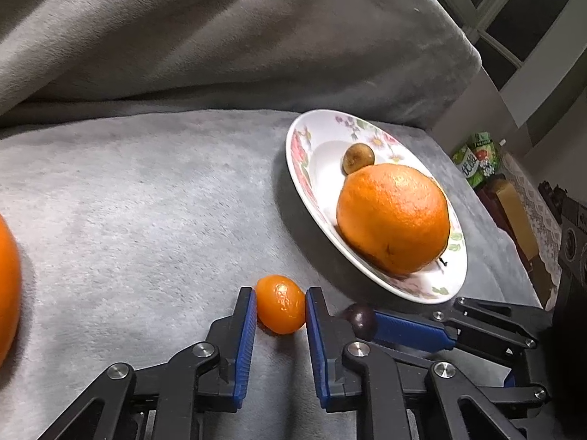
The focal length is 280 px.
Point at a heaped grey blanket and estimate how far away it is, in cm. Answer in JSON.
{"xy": [282, 12], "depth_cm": 15.9}
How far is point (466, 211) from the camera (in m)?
0.328
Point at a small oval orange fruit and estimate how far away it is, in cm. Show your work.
Pixel: (280, 300)
Endpoints: (278, 275), (283, 334)
Apparent size = √((283 − 278)² + (334 − 275)²) = 59 px
Physical size ≈ 2.8 cm
Distance = focal length × physical size / apparent size = 280 × 2.8 / 59 = 13.3 cm
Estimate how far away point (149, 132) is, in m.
0.170
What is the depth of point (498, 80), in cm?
127.2
